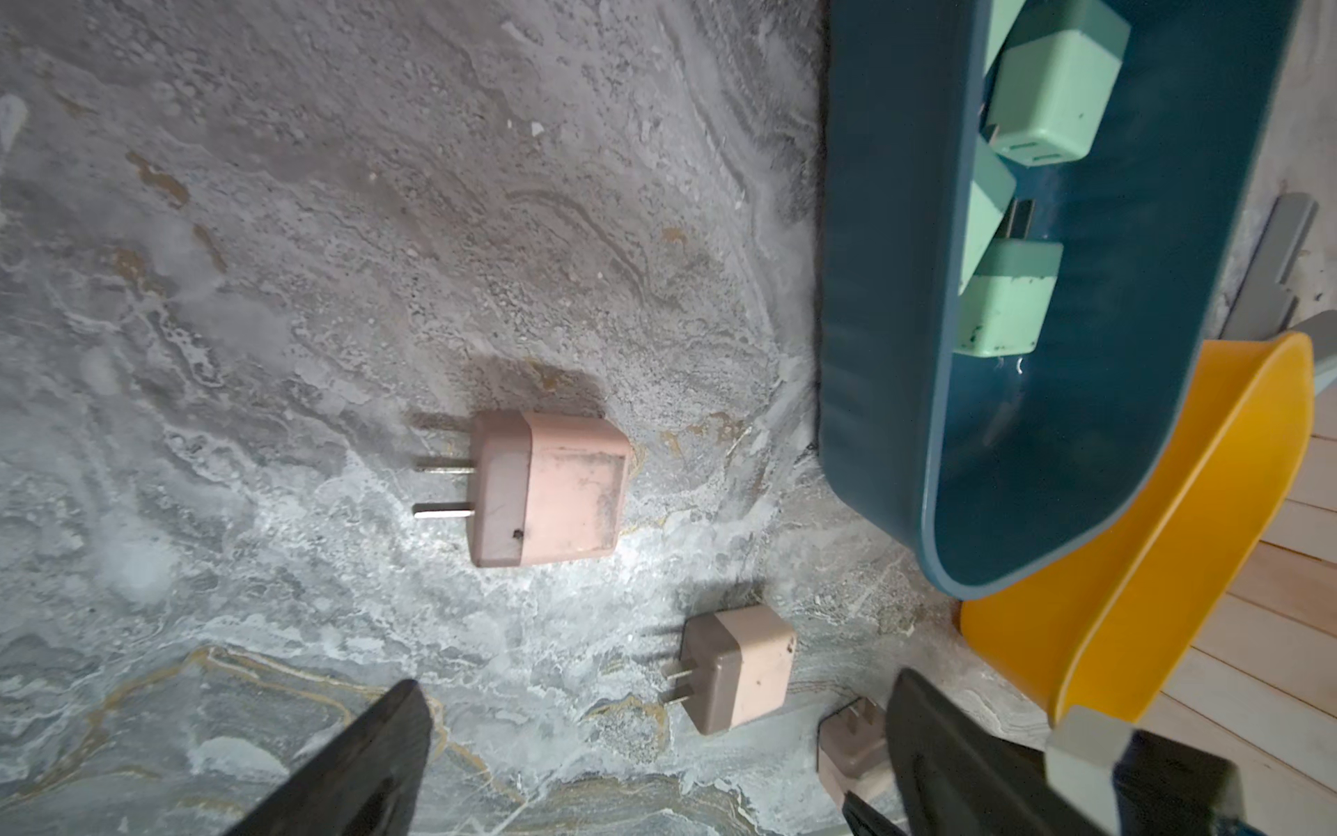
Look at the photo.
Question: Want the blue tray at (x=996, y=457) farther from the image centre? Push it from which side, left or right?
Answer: left

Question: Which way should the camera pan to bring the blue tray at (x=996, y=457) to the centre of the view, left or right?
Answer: right

